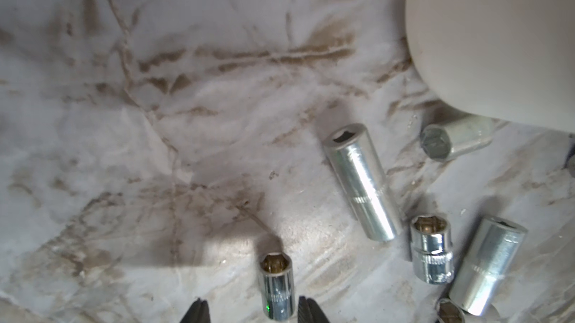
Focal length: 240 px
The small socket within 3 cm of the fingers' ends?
yes
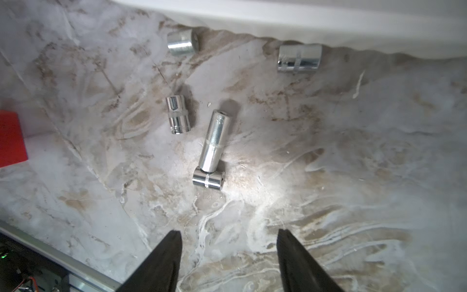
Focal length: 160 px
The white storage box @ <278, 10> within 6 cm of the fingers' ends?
no
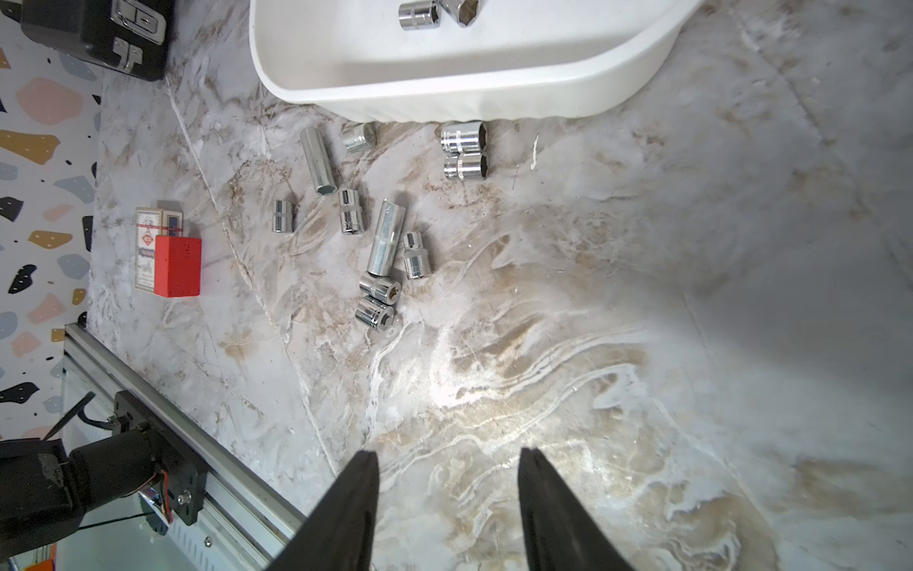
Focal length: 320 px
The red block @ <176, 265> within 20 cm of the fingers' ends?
no
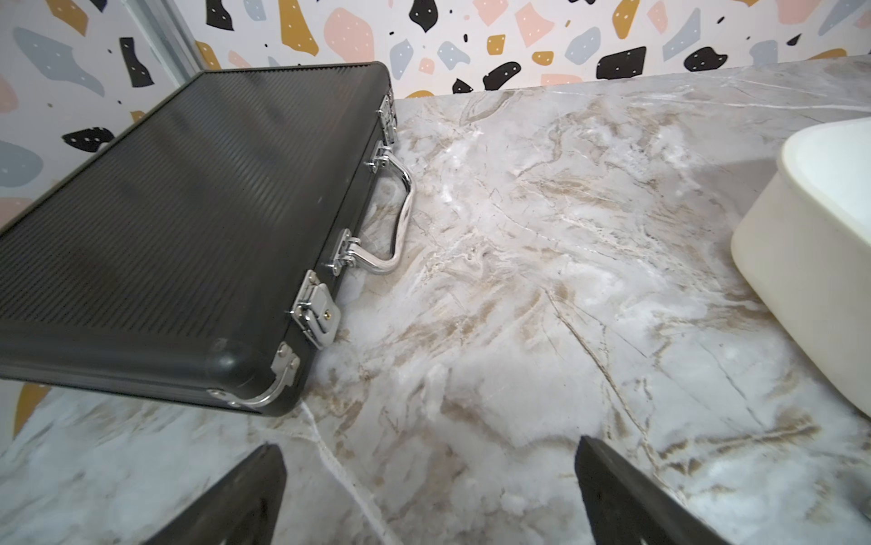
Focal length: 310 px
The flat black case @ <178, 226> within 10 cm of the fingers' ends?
no
